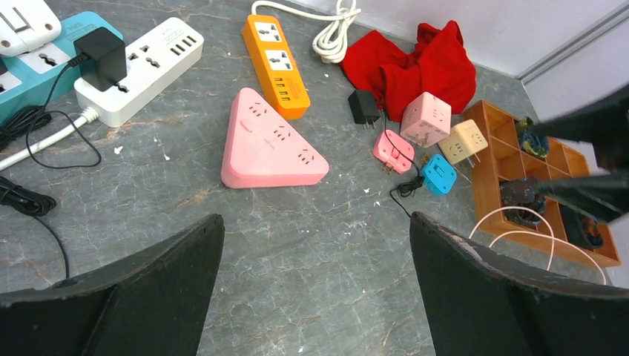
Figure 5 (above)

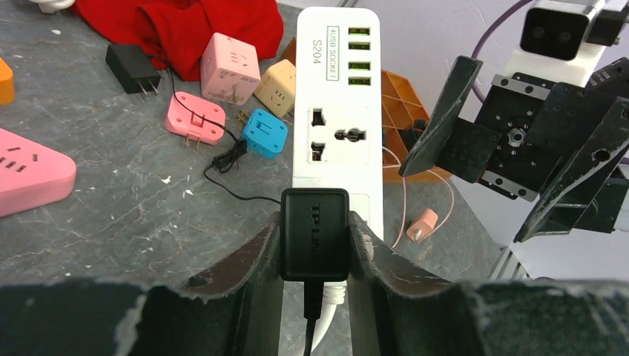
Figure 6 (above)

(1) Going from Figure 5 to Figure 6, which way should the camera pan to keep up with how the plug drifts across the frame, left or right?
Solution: left
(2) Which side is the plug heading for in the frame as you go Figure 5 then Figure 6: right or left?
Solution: left
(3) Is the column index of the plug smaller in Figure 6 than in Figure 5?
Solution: yes
